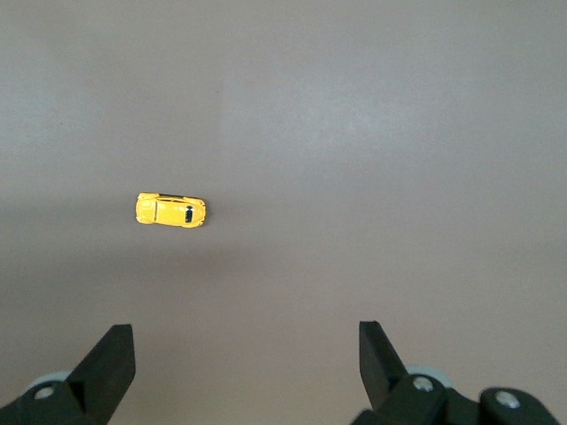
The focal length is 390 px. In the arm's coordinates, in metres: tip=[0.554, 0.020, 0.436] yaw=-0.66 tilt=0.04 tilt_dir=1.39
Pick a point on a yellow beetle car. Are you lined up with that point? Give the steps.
Yellow beetle car: at (166, 209)
Spot straight below the gripper: (268, 205)
Gap right in the image ~ -0.151 m
Gap up in the image ~ -0.001 m
Image right, in the arm's axes = (cos(yaw), sin(yaw)) = (cos(-0.66), sin(-0.66)) = (0.790, -0.613)
Image up, in the arm's axes = (-sin(yaw), cos(yaw)) = (0.613, 0.790)
Move = gap right * image right + gap up * image up = -0.151 * (0.790, -0.613) + (-0.001) * (0.613, 0.790) = (-0.120, 0.092) m
New position = tip + move = (0.554, 0.020) + (-0.120, 0.092) = (0.434, 0.112) m
Distance to move = sqrt((-0.120)**2 + 0.092**2) = 0.151 m
Lined up (within 0.02 m)? 0.151 >= 0.02, so no
